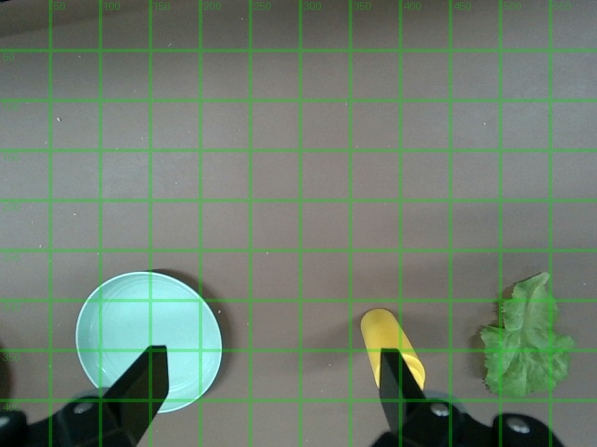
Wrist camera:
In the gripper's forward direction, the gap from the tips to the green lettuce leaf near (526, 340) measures 284 mm.
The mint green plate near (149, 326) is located 391 mm from the end effector's fingertips.
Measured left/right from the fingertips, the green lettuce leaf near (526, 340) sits 306 mm right.
